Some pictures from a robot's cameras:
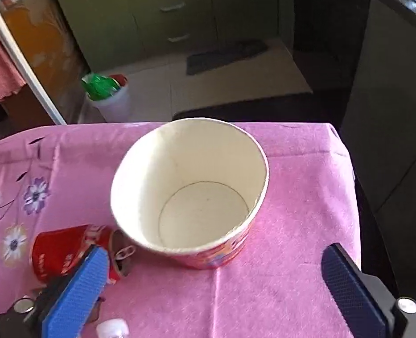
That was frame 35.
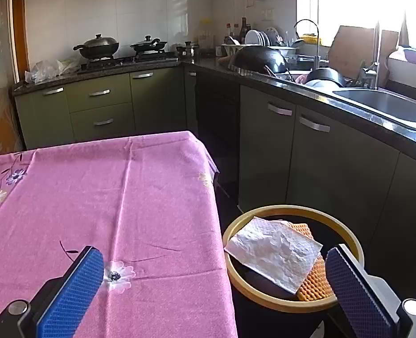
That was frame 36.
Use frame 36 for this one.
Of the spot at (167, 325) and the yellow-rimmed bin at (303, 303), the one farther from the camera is the yellow-rimmed bin at (303, 303).
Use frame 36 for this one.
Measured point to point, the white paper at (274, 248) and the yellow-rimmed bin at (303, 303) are 10.3 cm apart.
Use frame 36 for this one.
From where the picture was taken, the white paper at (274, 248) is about 39.3 cm away.
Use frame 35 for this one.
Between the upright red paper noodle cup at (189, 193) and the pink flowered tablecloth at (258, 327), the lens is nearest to the pink flowered tablecloth.
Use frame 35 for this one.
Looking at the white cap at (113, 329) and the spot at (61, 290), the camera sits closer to the spot at (61, 290).
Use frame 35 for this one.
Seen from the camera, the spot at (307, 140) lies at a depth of 33.7 cm.
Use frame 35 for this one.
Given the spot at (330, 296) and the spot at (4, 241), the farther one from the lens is the spot at (4, 241).
